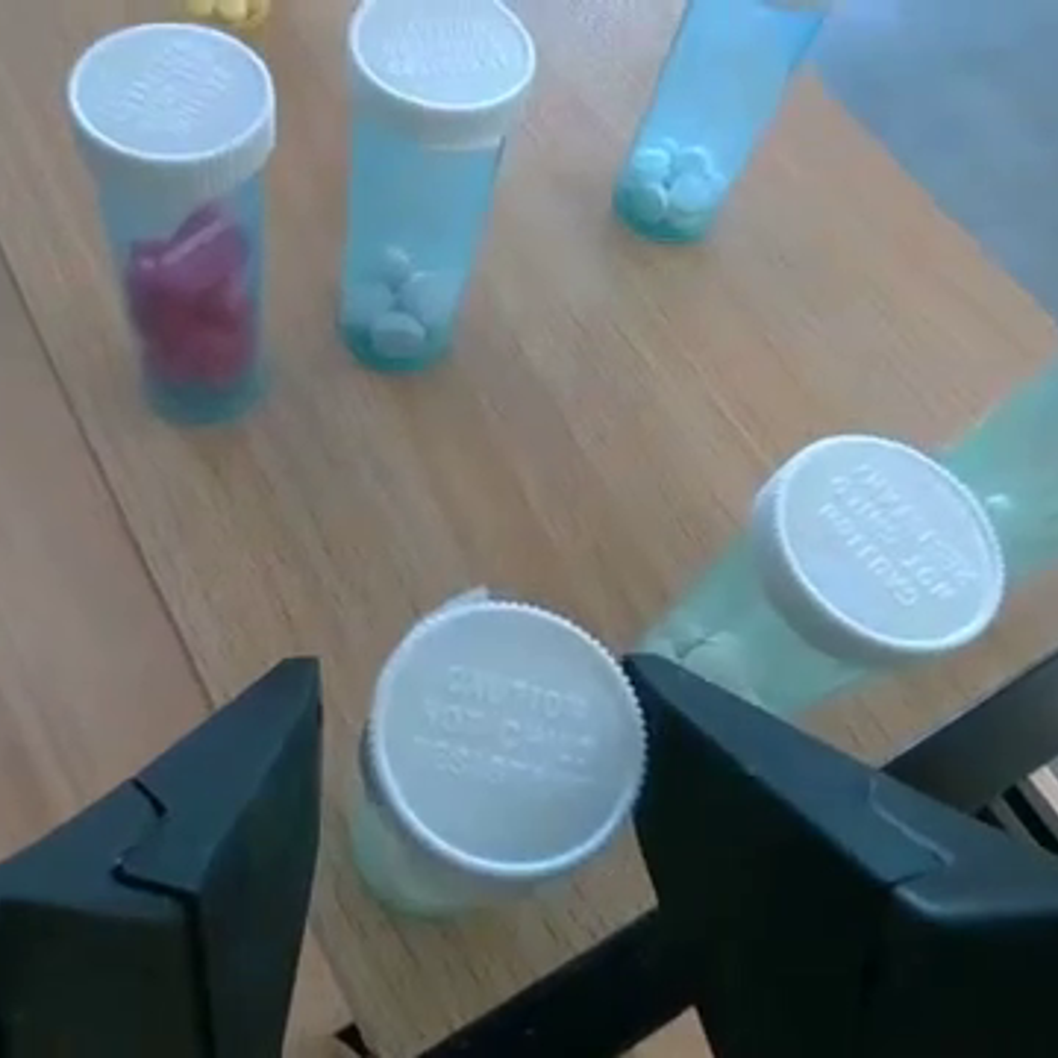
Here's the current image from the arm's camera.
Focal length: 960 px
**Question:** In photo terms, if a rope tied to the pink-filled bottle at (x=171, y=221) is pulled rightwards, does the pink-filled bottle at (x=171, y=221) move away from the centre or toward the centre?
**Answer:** Toward the centre.

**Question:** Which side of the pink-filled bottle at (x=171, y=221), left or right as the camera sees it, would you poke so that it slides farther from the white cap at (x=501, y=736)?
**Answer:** Right.

